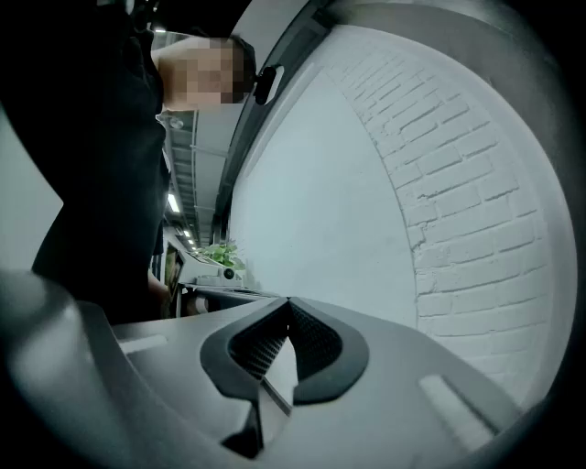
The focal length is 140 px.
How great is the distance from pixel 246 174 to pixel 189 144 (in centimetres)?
110.6

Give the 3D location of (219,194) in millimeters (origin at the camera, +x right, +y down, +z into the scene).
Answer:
(-1694, -870, 2878)

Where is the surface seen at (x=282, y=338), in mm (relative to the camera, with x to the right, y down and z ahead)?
(-9, 87, 97)

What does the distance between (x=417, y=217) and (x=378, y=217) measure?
4.75 inches

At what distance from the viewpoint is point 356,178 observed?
47.6 centimetres

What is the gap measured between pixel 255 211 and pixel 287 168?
2.030 ft

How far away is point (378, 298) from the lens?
0.378 meters

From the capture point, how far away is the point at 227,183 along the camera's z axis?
102.91 inches

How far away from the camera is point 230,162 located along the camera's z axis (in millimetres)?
2079

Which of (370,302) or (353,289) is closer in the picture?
(370,302)

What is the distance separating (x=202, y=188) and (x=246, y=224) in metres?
1.589

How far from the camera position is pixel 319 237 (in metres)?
0.626

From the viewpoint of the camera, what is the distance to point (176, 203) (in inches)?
111.83

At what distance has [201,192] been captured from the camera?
248.1cm

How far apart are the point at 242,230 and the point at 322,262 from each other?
148.3 centimetres

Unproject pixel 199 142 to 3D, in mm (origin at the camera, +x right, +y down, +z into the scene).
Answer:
(-1226, -1173, 1403)

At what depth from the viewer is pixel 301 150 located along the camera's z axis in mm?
782

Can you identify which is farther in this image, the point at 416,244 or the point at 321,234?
the point at 321,234

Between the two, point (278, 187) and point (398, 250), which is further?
point (278, 187)

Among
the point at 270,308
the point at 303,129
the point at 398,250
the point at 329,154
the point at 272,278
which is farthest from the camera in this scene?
the point at 272,278

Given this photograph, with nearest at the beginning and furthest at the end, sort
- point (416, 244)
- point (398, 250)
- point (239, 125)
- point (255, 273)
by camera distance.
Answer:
point (416, 244) → point (398, 250) → point (255, 273) → point (239, 125)

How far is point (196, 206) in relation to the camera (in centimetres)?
291.4

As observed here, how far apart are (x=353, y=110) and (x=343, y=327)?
0.758 m
